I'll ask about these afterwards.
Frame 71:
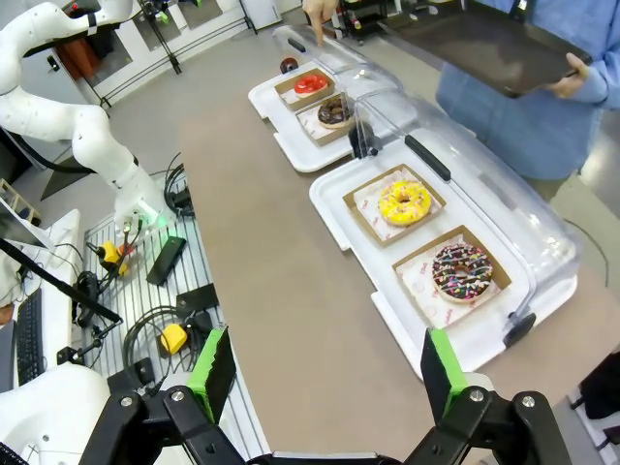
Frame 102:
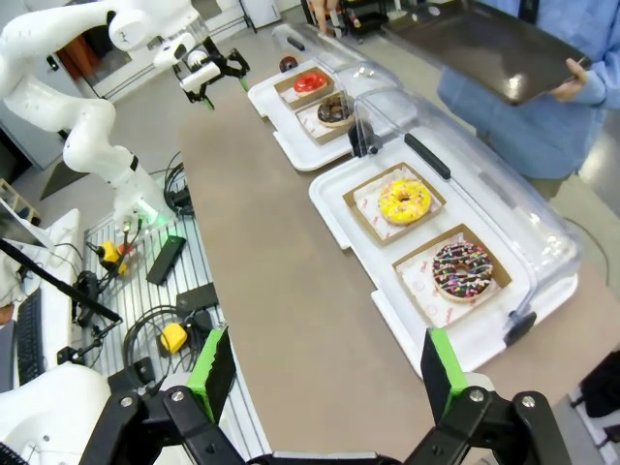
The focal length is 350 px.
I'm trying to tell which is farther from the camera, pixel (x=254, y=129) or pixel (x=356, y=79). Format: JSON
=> {"value": "pixel (x=254, y=129)"}
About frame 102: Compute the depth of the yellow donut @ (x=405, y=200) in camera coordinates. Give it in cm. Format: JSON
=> {"value_cm": 61}
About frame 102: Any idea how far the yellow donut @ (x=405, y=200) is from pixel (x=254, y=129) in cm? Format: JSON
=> {"value_cm": 48}
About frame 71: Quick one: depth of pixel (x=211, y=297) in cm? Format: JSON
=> {"value_cm": 81}
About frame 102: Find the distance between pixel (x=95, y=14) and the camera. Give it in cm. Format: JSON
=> {"value_cm": 51}
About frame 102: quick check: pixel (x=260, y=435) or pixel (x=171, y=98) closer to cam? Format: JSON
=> {"value": "pixel (x=260, y=435)"}
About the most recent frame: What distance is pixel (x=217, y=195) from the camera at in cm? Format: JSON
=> {"value_cm": 79}
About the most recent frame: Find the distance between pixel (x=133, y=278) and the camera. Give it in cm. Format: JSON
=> {"value_cm": 92}
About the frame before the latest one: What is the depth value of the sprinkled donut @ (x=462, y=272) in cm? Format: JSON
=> {"value_cm": 49}
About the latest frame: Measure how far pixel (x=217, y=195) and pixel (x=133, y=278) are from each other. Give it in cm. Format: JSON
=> {"value_cm": 40}
